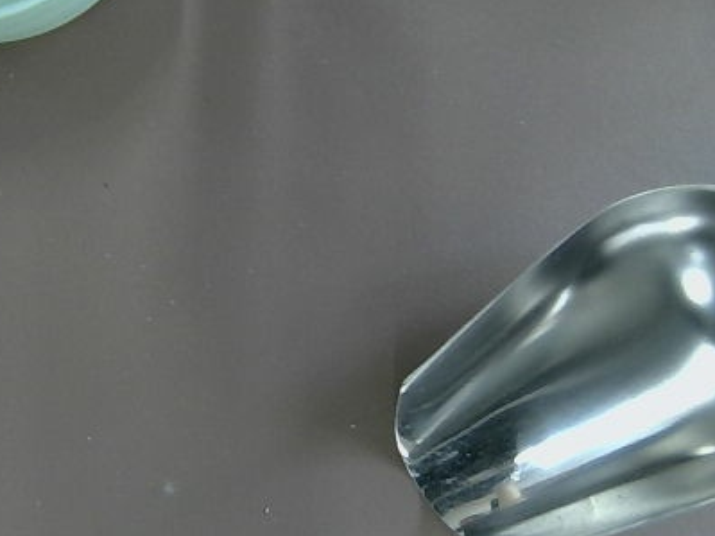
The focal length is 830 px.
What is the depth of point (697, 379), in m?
0.272
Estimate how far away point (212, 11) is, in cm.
33.2
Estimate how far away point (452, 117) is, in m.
0.320
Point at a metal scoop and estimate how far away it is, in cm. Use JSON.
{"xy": [669, 359], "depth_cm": 27.3}
